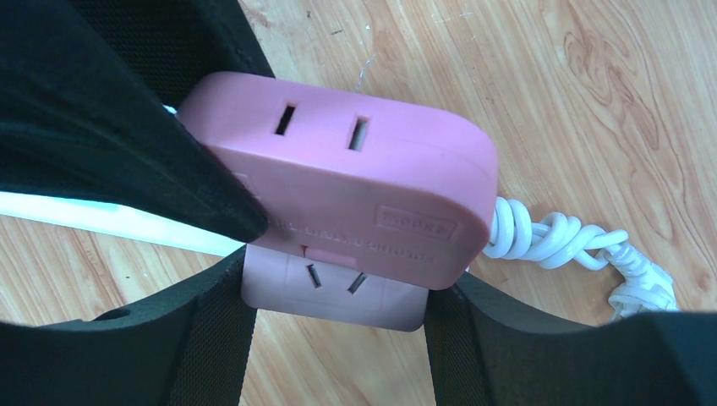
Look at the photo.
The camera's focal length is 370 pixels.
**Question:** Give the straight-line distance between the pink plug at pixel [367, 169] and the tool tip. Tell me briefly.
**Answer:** From the fingertips, the distance to the pink plug at pixel [367, 169] comes to 96 mm.

